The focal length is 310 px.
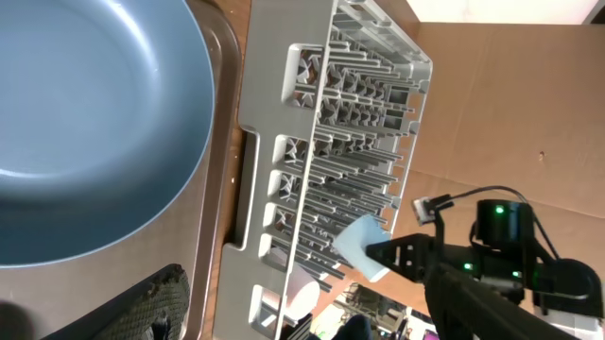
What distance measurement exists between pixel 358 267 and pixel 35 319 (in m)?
0.369

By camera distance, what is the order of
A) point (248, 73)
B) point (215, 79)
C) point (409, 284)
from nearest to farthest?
1. point (215, 79)
2. point (248, 73)
3. point (409, 284)

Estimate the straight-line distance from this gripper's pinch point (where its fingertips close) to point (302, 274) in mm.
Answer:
325

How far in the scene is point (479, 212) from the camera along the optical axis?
1.452ft

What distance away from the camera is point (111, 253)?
0.271 m

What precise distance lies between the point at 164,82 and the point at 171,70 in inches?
0.49

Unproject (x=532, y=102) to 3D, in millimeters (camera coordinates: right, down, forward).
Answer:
(553, -166, 738)

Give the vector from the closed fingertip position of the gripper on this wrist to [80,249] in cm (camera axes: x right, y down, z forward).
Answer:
(-14.8, 1.9, 10.7)

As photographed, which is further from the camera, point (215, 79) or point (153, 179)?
point (215, 79)

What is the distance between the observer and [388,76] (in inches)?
25.98

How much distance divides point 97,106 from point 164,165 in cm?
6.6

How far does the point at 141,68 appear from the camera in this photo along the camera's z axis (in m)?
0.240

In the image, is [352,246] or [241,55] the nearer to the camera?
[241,55]

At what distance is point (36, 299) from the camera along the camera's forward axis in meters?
0.231

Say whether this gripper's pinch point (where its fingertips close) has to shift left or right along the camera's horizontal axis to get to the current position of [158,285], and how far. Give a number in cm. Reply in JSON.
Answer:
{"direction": "left", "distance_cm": 3.7}

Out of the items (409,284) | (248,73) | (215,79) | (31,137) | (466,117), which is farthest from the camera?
(409,284)

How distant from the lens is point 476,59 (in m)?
0.790

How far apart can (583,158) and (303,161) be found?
74.3 cm

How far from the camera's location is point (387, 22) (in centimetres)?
41.7

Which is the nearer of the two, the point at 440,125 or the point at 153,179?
the point at 153,179

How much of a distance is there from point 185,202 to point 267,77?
0.160 meters

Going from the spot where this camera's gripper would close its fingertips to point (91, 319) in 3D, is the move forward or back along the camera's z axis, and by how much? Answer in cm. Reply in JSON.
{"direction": "back", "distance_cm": 3.3}

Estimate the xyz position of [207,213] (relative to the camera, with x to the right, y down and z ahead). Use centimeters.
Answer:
(-11.3, 5.0, 35.5)

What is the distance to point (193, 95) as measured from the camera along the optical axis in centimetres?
25.9

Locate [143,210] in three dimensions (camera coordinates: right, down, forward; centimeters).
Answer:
(-12.8, 3.1, 24.3)

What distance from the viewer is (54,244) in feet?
0.644

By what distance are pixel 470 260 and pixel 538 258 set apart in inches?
3.35
